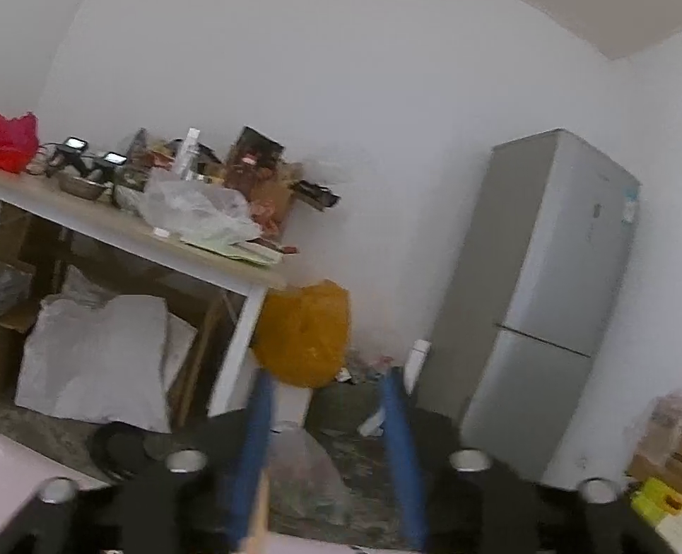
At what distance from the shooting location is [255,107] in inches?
80.77

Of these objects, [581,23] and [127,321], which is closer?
[127,321]

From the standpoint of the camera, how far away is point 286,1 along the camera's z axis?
202.4 cm

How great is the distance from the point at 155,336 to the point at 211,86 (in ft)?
4.351

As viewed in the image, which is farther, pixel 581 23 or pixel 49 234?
pixel 581 23

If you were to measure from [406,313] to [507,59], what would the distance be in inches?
66.05

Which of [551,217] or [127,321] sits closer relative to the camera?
[127,321]

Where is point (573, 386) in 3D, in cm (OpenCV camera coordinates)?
(112.1, 52.9, 182.3)

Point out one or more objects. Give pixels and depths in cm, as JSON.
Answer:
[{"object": "orange bag", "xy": [306, 333], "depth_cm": 172.4}, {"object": "grey fridge", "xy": [546, 291], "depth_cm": 176.5}, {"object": "cluttered white table", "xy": [80, 220], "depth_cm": 78.8}]

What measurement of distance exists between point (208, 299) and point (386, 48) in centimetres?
163.5

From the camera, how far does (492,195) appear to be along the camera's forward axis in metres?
2.215

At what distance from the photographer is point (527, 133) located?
2.345 metres

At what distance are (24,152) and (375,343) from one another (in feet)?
6.040

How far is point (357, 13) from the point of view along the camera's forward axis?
6.899 feet

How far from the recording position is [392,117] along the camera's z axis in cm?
219.2

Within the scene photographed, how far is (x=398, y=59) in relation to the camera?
2.168 m

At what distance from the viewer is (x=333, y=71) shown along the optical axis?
2110 millimetres

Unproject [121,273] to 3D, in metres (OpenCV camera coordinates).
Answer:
(-0.990, -0.016, 1.781)
